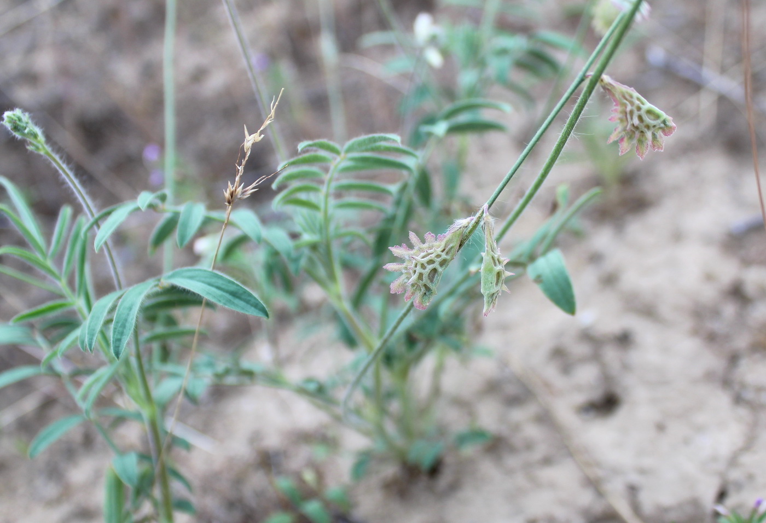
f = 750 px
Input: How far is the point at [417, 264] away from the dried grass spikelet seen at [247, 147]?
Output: 1.3in.
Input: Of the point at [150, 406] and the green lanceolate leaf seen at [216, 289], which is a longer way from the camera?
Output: The point at [150, 406].
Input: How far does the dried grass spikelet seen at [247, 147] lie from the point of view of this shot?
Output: 4.4in.
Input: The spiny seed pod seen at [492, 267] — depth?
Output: 3.9in.
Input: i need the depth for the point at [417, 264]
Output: 4.0in.
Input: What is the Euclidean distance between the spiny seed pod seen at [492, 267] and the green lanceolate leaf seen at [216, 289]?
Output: 1.8in.
